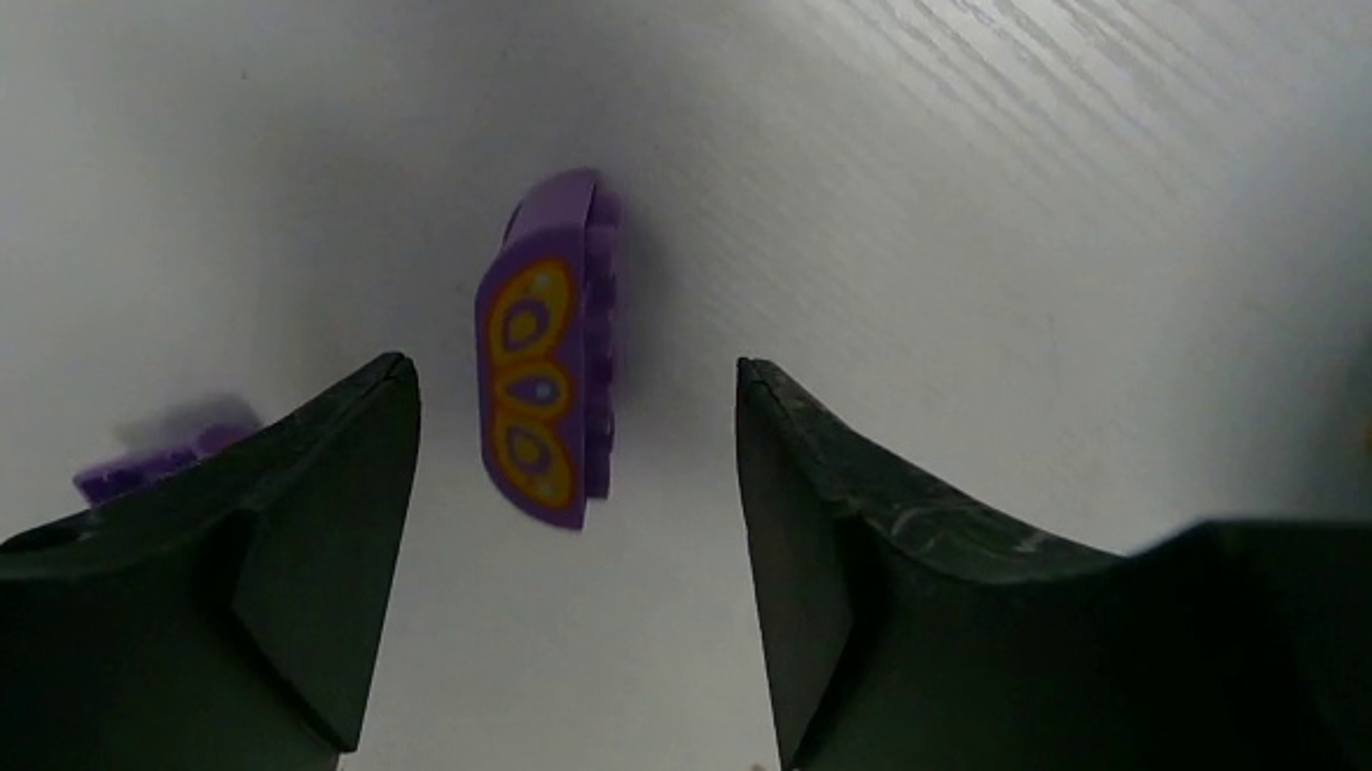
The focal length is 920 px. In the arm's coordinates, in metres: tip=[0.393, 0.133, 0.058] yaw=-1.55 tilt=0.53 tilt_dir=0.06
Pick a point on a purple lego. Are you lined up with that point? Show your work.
Purple lego: pixel (543, 307)
Spot straight below the gripper: (578, 348)
Error right in the image ≈ -0.006 m
Error up in the image ≈ 0.007 m
Image right, in the arm's axes = (cos(yaw), sin(yaw)) = (cos(-1.55), sin(-1.55)) = (0.021, -1.000)
Image up, in the arm's axes = (-sin(yaw), cos(yaw)) = (1.000, 0.021)
Move = error right · image right + error up · image up = -0.006 · (0.021, -1.000) + 0.007 · (1.000, 0.021) = (0.007, 0.006) m
Goal = tip + move = (0.393, 0.133) + (0.007, 0.006) = (0.400, 0.139) m
Length of the move = √(0.007² + 0.006²) = 0.009 m
Lined up (within 0.02 m)? 0.009 < 0.02, so yes
